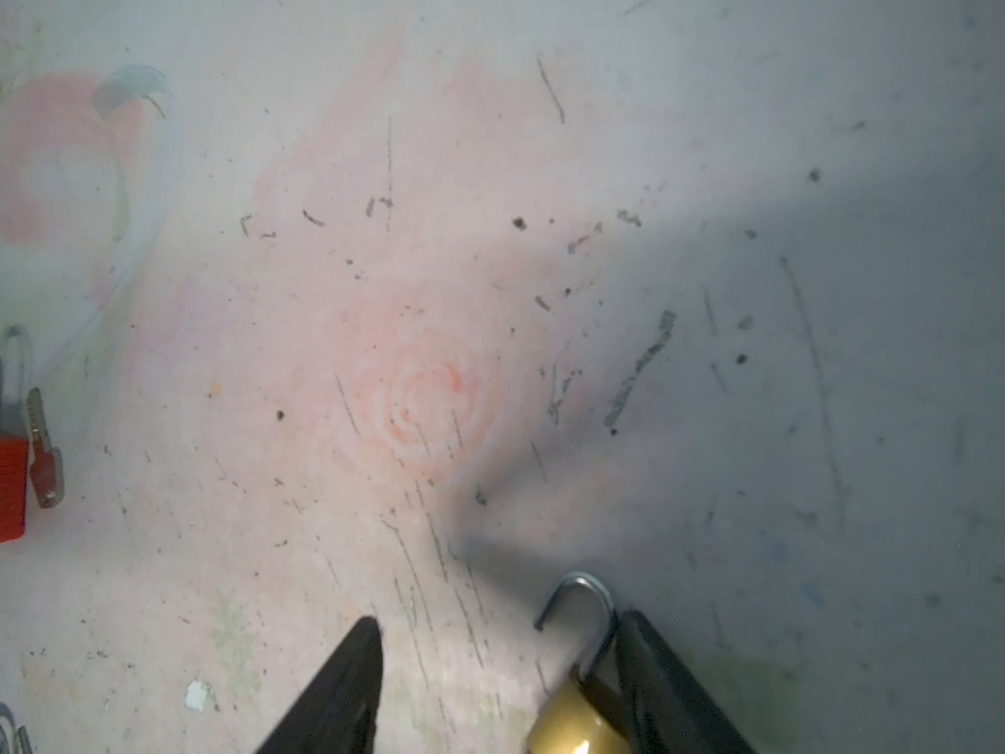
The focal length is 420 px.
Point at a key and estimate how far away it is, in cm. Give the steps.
Location: (43, 450)
Edge pixels: (38, 388), (49, 507)
Span in pixels = √((49 − 38)² + (507 − 388)²) = 120 px
Actual span ≈ 5.3 cm
Depth = focal length × actual span ÷ span in pixels = 420 × 5.3 ÷ 120 = 18.6 cm
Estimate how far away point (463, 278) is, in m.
0.114
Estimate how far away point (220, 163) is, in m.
0.152
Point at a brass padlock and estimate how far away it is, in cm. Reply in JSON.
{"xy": [571, 721], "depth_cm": 9.8}
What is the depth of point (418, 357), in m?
0.119
